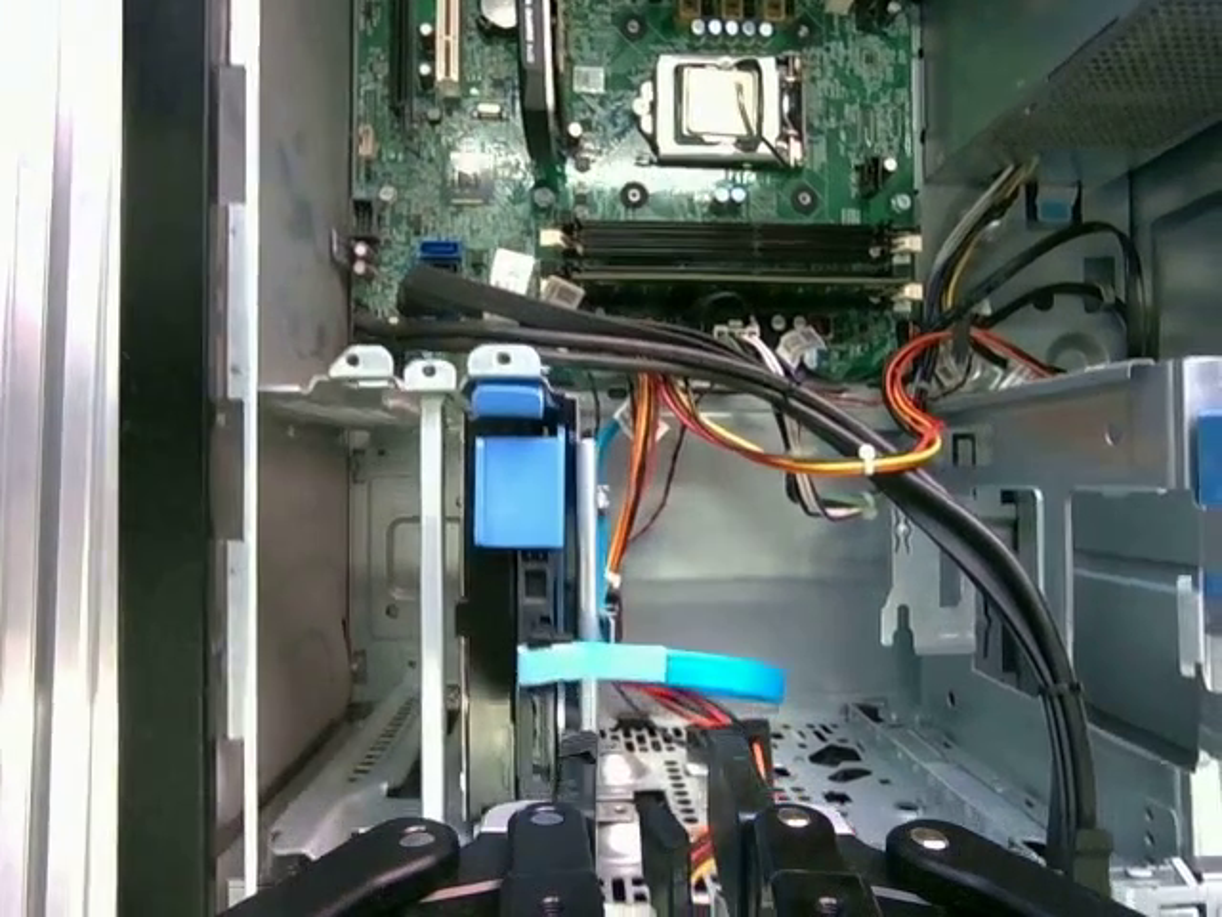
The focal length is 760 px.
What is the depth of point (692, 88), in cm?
32.4
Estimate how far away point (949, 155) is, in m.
0.323
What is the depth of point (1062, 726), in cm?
20.7
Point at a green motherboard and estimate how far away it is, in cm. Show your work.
Location: (447, 172)
Edges: (354, 164), (915, 164)
Size in the image = 915 - 354 = 561 px
Actual size ≈ 24.7 cm
Distance = focal length · actual size / size in the image = 760 · 24.7 / 561 = 33.5 cm
